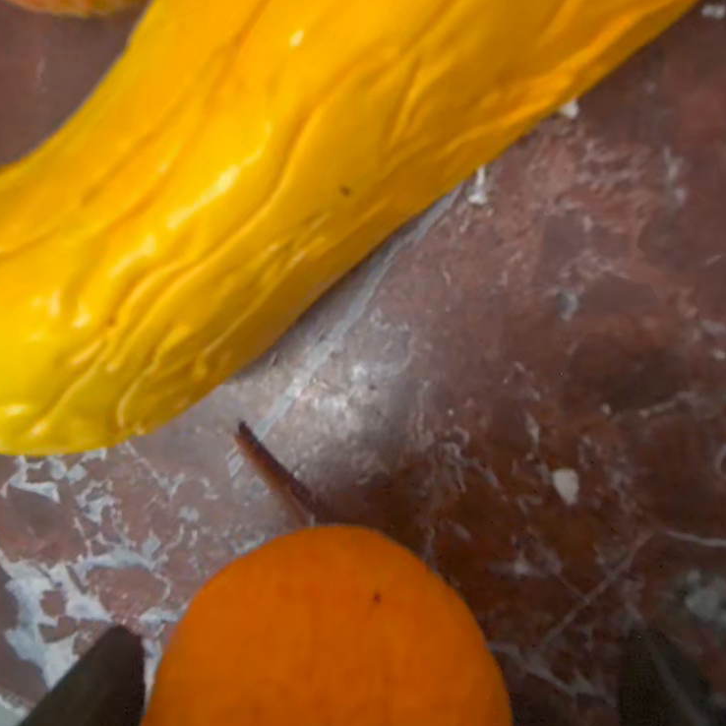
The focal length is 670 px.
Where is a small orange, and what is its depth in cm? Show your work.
Pixel: (323, 695)
Edges: (151, 694), (508, 694)
Apparent size = 508 − 151 = 357 px
Real size ≈ 4.3 cm
Distance from the camera = focal length × real size / apparent size = 670 × 4.3 / 357 = 8.1 cm
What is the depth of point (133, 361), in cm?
7.9
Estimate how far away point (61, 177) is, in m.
0.075
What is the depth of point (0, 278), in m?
0.076
